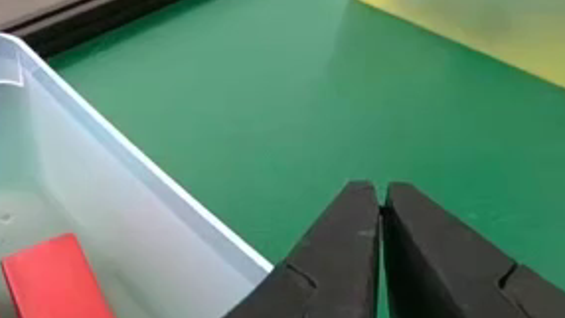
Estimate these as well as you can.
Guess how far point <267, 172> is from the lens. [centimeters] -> About 28.6 centimeters
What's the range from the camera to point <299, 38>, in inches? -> About 14.5 inches
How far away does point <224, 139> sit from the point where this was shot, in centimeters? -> About 30.2 centimeters
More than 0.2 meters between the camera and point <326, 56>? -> Yes
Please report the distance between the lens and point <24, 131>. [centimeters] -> About 27.4 centimeters
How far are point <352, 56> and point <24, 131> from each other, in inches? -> About 6.9 inches
